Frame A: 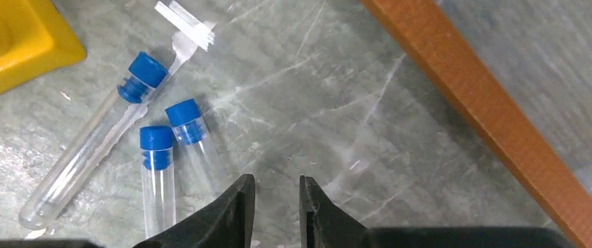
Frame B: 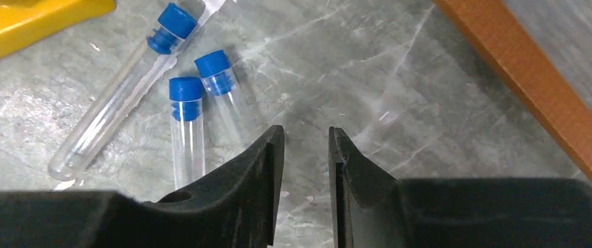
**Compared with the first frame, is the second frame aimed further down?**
yes

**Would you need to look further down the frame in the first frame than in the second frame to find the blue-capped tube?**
yes

